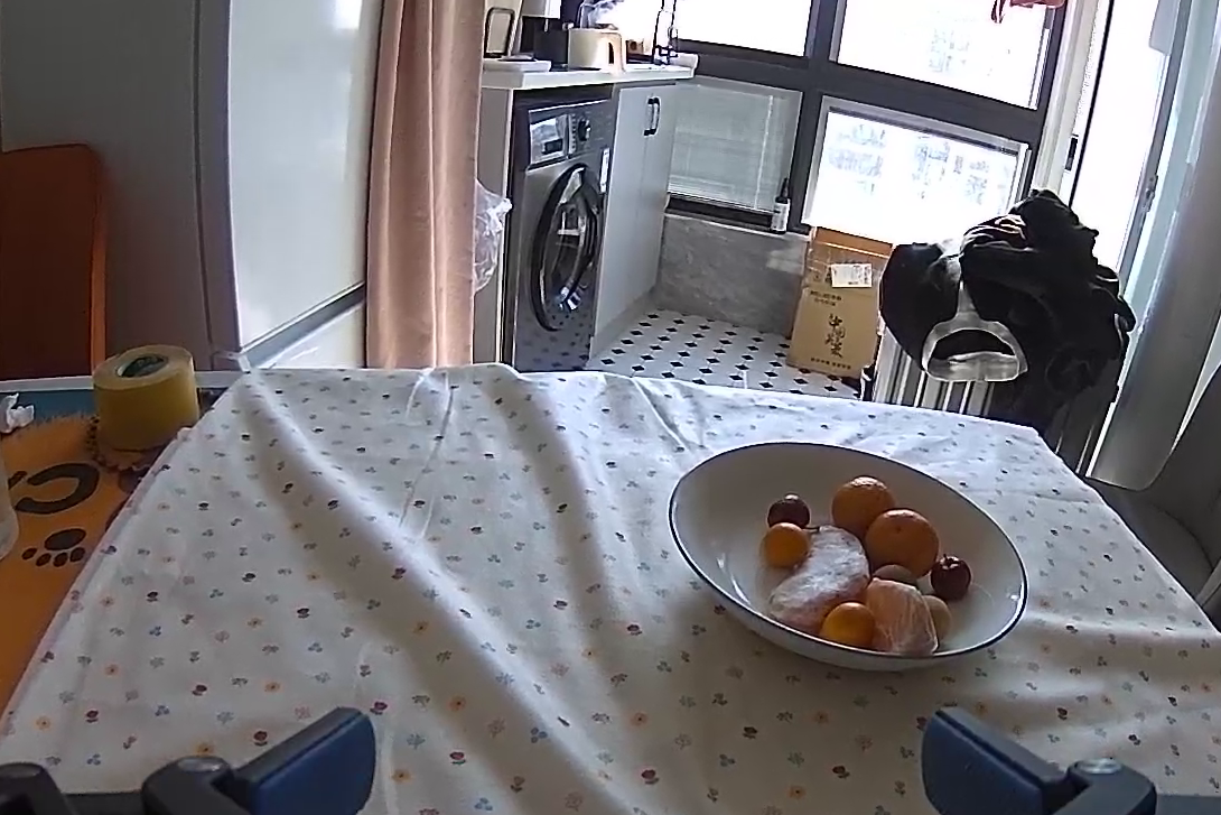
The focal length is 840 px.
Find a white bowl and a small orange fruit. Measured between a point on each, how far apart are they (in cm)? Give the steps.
White bowl: at (719, 505), depth ≈ 49.8 cm
Small orange fruit: at (850, 627), depth ≈ 41.0 cm
Gap in the image plane ≈ 8.7 cm
Depth gap = 49.8 - 41.0 = 8.8 cm
Straight-line distance = √(gap in the image plane² + depth gap²) = √(8.7² + 8.8²) = 12.4 cm
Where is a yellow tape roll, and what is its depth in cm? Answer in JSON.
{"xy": [147, 398], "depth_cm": 51.0}
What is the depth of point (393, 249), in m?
1.297
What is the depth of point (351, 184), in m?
1.178
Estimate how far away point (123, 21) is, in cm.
80.2
